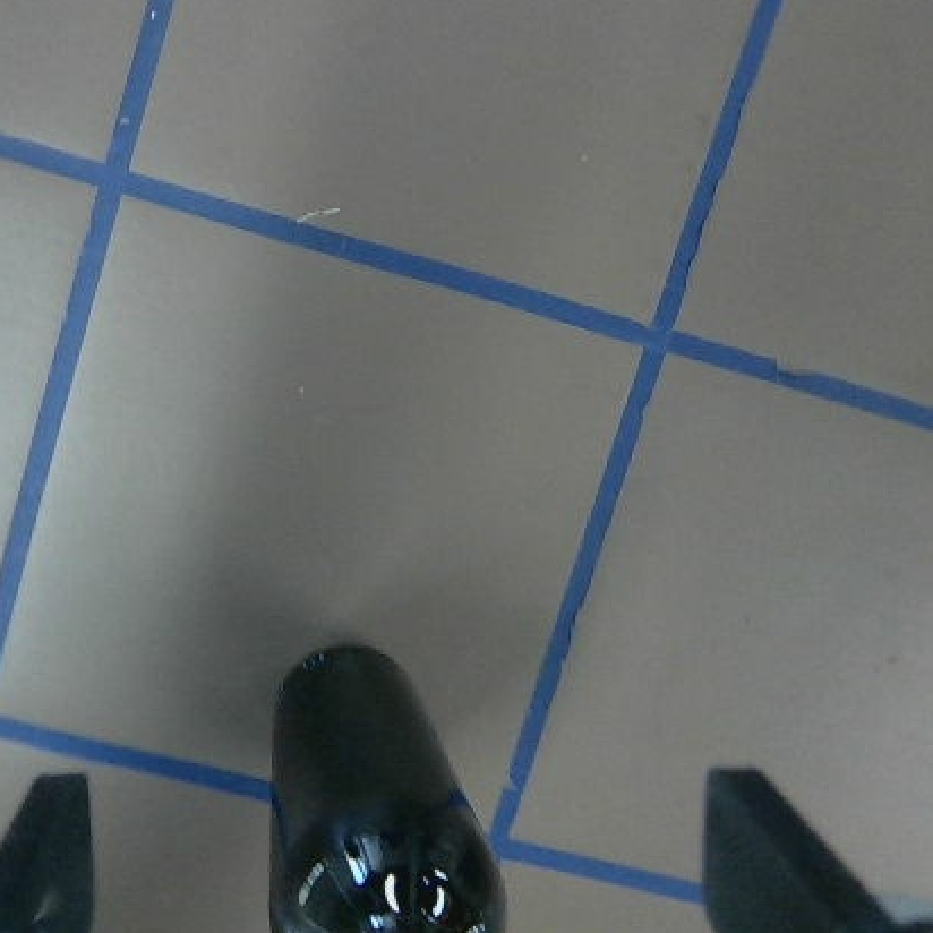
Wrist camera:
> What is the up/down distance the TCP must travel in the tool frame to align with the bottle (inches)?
down: 3.5
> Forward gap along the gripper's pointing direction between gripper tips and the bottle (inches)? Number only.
5.3
